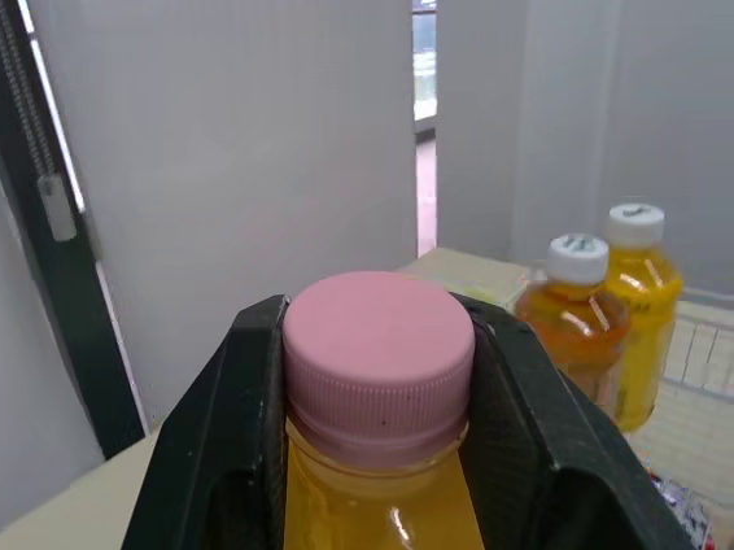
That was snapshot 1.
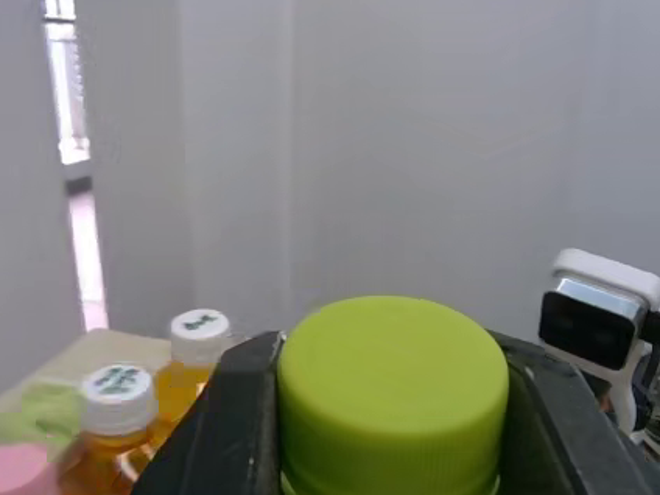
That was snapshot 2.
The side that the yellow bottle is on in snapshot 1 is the right.
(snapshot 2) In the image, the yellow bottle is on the left.
